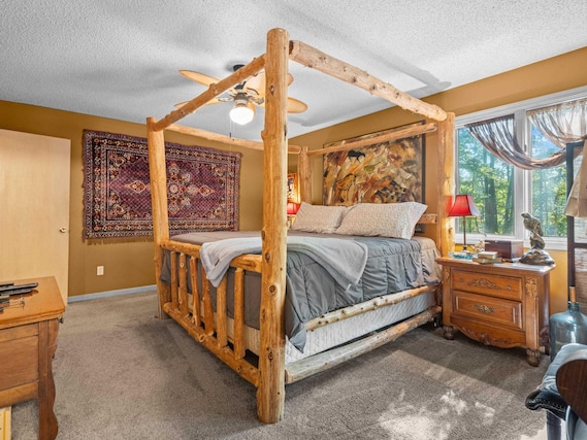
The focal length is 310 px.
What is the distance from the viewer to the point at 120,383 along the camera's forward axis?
6.43 ft

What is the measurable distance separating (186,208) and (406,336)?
339cm

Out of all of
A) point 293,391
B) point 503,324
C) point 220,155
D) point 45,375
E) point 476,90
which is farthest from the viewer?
point 220,155

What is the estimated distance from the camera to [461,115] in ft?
10.3

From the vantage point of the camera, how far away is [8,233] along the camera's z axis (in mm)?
3195

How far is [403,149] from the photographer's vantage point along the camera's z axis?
3574mm

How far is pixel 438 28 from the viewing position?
7.05 ft

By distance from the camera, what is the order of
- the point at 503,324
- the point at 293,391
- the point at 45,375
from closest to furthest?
1. the point at 45,375
2. the point at 293,391
3. the point at 503,324

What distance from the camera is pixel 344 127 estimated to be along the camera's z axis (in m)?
4.32

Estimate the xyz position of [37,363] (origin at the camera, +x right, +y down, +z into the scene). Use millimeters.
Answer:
(-1098, 615, 1295)

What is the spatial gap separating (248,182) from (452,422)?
4.41 meters

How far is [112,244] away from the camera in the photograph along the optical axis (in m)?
4.06

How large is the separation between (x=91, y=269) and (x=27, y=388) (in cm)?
302

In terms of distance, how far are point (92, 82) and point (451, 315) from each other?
3.99 m

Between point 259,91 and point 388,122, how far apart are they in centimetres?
189

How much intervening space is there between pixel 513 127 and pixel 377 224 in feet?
4.93

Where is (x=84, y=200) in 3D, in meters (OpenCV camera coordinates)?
(-2.64, -0.25, 3.81)

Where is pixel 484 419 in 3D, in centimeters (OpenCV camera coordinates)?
(100, 105, 162)

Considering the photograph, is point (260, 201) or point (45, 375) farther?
point (260, 201)

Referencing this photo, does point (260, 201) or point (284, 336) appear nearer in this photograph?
point (284, 336)

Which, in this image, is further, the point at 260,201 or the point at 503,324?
the point at 260,201

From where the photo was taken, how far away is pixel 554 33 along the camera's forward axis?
2239mm

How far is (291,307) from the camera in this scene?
162 cm
